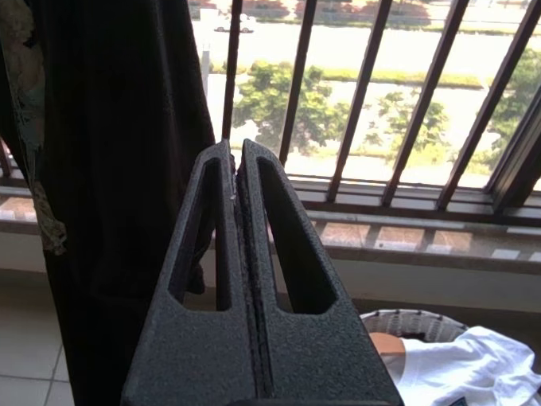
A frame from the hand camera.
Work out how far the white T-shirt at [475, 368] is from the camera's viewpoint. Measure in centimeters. Around 97.1 centimeters.
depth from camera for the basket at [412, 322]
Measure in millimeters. Around 1070 millimeters.
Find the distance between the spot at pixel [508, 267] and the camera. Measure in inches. Around 51.6 inches.
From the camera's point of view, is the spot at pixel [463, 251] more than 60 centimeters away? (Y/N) Y.
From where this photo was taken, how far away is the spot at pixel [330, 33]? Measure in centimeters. Around 102.4 centimeters.
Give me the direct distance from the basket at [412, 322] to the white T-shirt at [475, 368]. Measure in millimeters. Around 138 millimeters.
